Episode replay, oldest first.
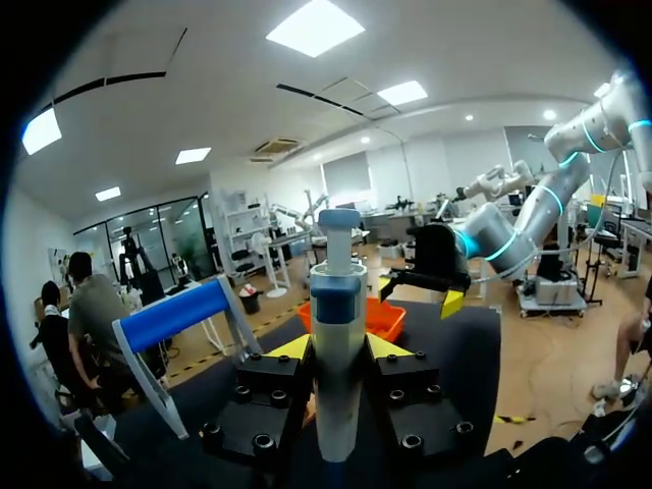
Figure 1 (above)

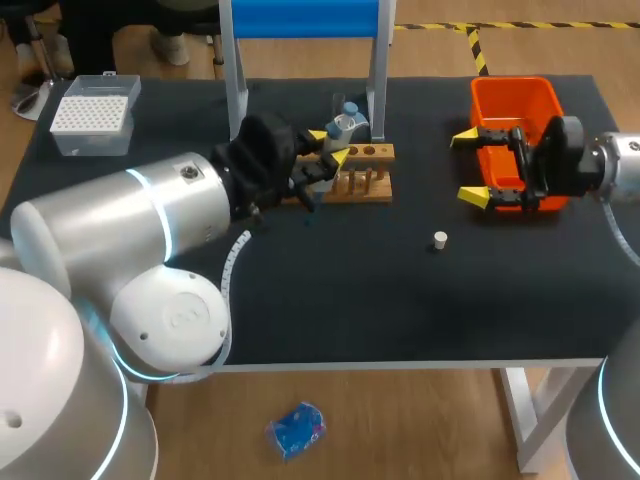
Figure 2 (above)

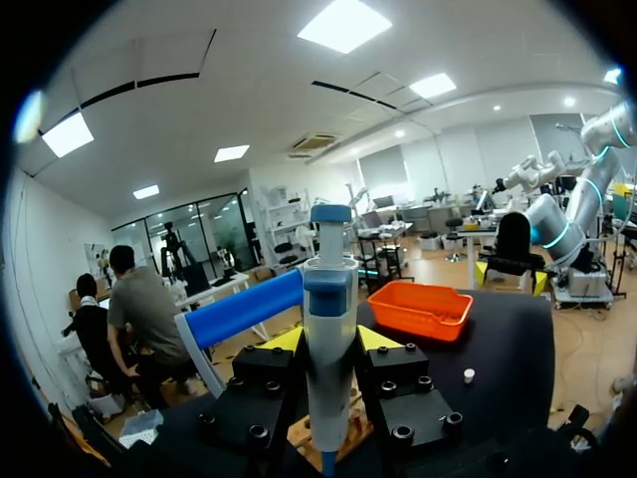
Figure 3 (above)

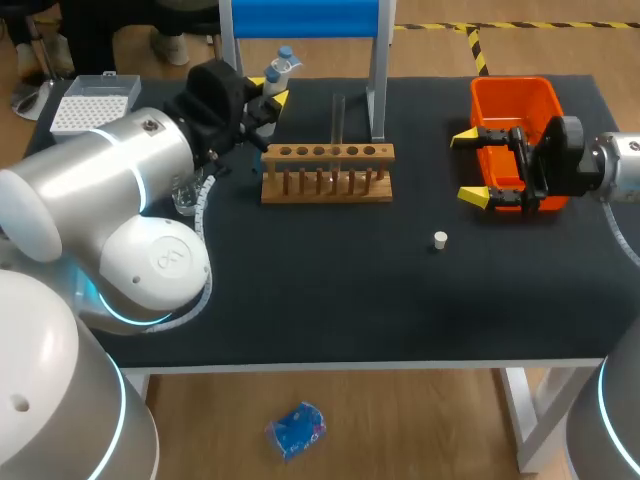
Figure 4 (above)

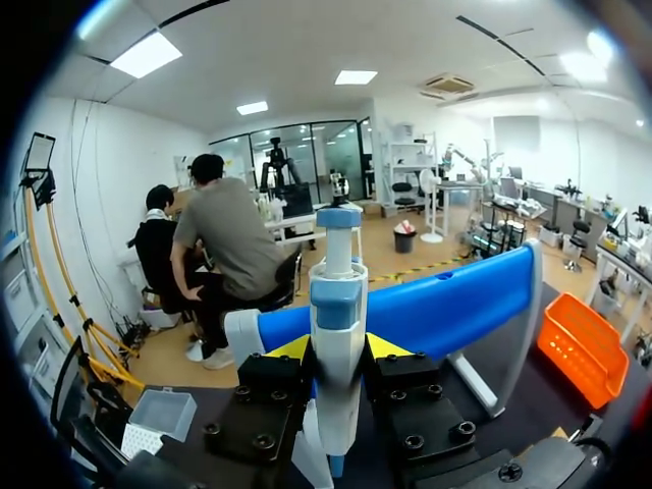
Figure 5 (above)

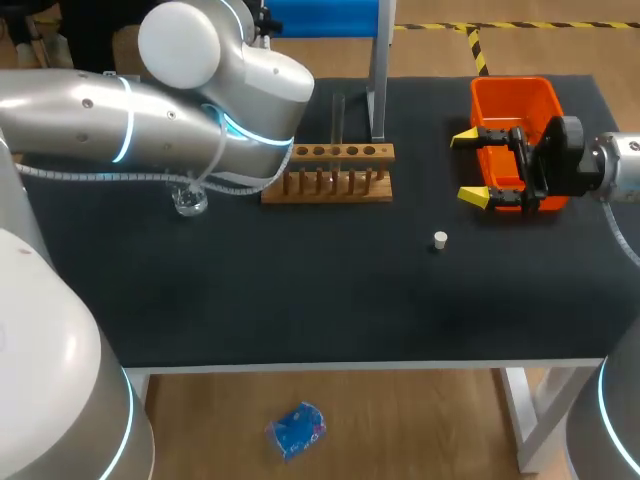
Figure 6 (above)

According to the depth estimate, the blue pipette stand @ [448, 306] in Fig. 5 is 0.5 ft from the camera.
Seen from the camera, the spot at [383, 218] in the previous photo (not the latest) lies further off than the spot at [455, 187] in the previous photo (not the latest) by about 4.4 ft.
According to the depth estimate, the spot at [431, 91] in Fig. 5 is 10.1 ft from the camera.
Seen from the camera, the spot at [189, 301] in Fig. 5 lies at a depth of 3.4 ft.
